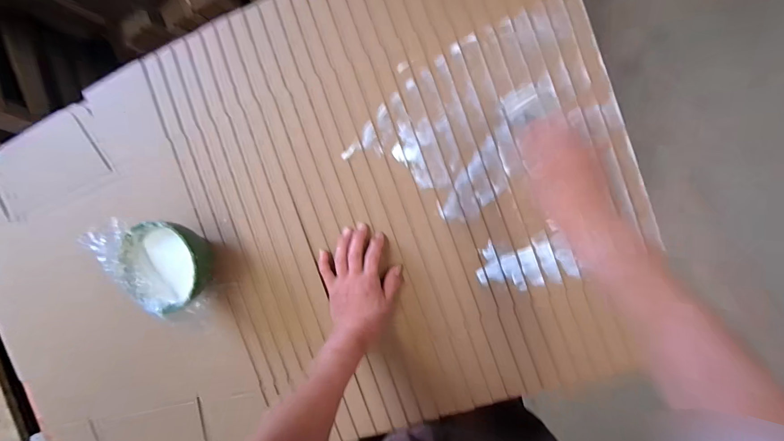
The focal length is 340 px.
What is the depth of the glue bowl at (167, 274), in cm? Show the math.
Edge pixels: (119, 263), (214, 263)
Physical span ~ 14.1 cm
Apparent span = 214 - 119 = 95 px
Depth = focal length * physical span / apparent span = 340 * 14.1 / 95 = 50.5 cm
